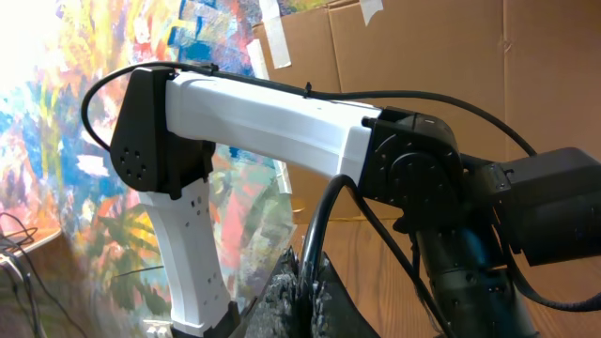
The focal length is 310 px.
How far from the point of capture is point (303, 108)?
22.5 centimetres

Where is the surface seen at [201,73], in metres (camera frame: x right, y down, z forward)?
(-0.083, -0.081, 0.263)

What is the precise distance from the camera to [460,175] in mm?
211

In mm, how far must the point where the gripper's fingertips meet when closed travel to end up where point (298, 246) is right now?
782

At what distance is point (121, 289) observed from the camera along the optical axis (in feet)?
4.498

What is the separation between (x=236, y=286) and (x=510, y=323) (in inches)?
43.30

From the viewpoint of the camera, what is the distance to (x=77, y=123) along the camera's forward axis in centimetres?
113.4

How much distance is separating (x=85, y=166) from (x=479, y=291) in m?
1.381

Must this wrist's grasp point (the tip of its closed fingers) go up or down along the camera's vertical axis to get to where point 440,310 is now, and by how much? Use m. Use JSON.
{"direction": "down", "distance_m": 0.070}

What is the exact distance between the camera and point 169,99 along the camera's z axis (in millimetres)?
256

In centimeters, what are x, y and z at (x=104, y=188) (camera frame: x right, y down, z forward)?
(-76.7, 8.4, 120.4)

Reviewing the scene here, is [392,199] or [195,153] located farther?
[195,153]

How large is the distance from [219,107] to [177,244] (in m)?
0.165

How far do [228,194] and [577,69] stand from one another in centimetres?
97.9

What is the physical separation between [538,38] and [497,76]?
0.339ft

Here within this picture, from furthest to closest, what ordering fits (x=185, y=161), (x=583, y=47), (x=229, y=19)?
(x=229, y=19), (x=583, y=47), (x=185, y=161)

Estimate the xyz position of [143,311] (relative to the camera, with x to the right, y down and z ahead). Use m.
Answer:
(-0.707, 0.660, 1.384)

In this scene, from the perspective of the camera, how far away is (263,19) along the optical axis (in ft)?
2.692

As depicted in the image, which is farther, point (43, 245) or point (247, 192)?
point (43, 245)

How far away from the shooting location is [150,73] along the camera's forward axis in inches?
9.54

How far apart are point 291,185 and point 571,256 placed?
31.06 inches

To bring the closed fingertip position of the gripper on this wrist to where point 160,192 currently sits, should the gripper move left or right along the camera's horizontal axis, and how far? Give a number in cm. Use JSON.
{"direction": "left", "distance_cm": 13.2}

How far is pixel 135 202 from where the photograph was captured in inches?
46.70

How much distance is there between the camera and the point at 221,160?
100.4 centimetres

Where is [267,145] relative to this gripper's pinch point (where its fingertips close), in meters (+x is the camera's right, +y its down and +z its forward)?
(-0.024, -0.053, 0.150)

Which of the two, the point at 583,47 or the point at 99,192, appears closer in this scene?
the point at 583,47

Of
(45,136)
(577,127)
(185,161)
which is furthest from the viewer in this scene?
(45,136)
